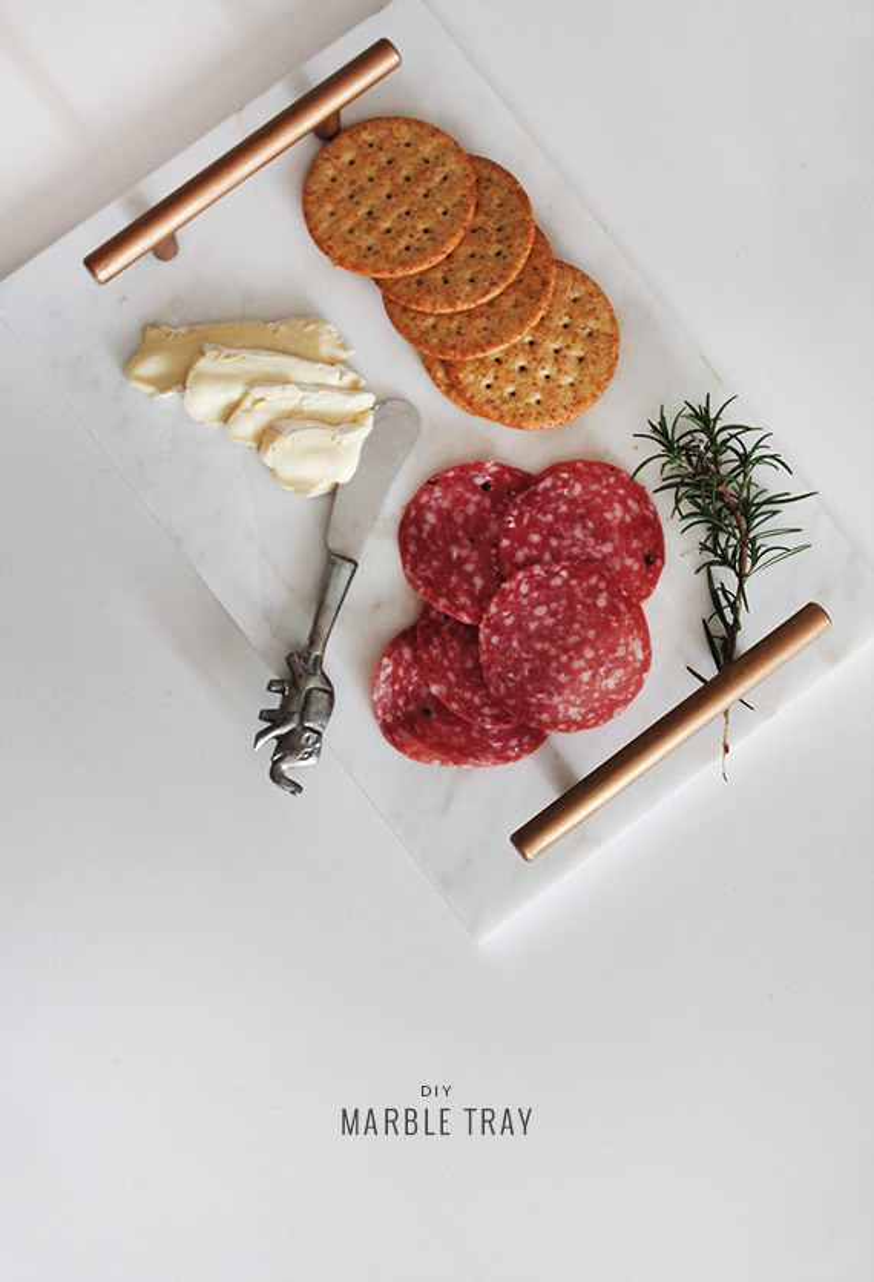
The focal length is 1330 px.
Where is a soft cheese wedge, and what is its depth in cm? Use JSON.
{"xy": [256, 335], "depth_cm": 48.9}
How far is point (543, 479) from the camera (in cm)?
48.7
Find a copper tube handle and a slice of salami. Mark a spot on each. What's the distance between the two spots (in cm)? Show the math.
Copper tube handle: at (244, 163), depth ~ 44.9 cm
Slice of salami: at (436, 719), depth ~ 49.2 cm
Gap in the image plane ~ 20.1 cm
Depth gap = 49.2 - 44.9 = 4.3 cm
Total distance = sqrt(gap in the image plane**2 + depth gap**2) = sqrt(20.1**2 + 4.3**2) = 20.6 cm
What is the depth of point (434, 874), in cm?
50.3
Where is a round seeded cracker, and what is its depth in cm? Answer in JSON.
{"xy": [548, 361], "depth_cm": 48.9}
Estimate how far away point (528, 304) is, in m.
0.482
